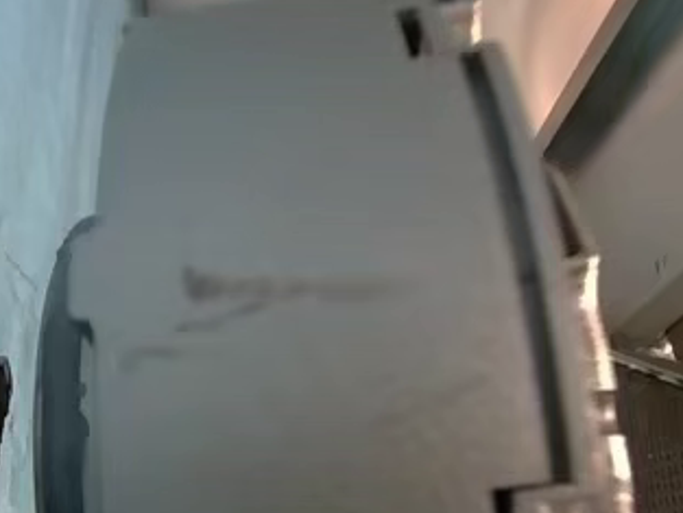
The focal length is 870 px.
### Camera-to-motor housing at <339, 407> range? Tell me briefly.
Approximately 0.059 m.

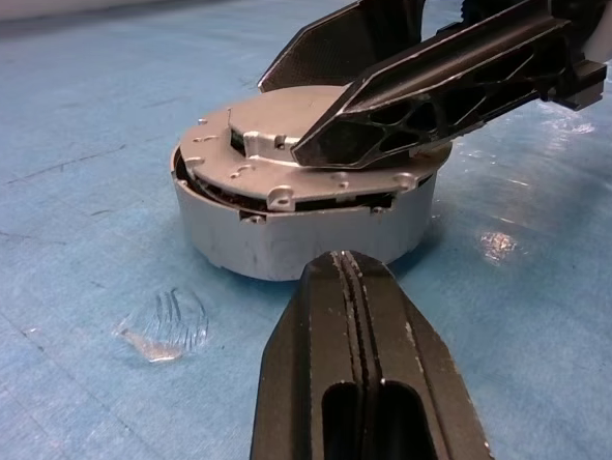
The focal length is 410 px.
### Camera-to-motor housing at <287, 229> range? Tell me briefly.
Approximately 0.113 m.

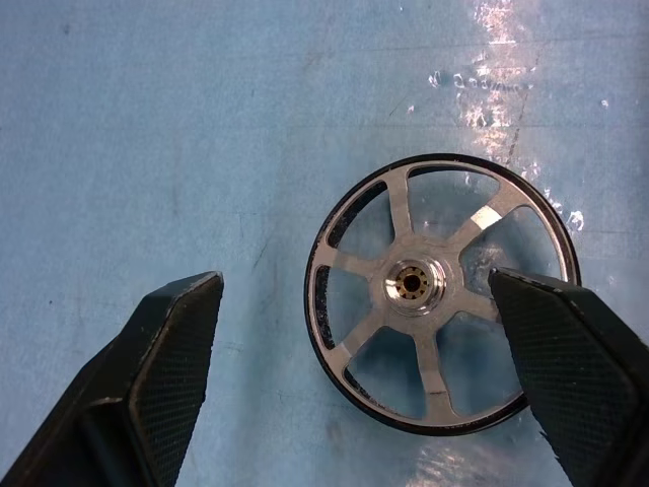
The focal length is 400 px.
### Camera-to-spoked rotor at <442, 294> range? Tell me briefly.
Approximately 0.119 m.

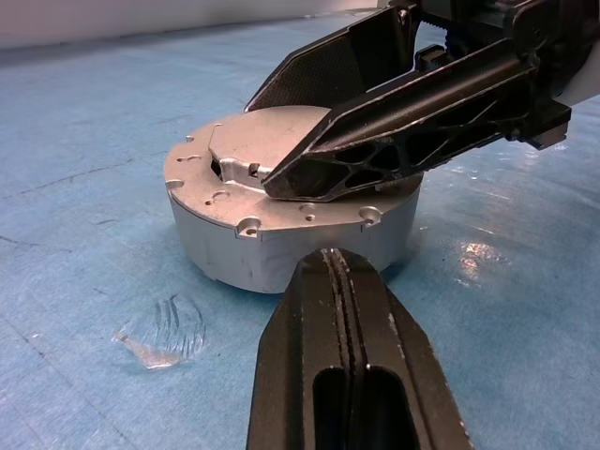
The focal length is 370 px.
### Camera-to-housing at <280, 248> range? Tell me briefly.
Approximately 0.108 m.

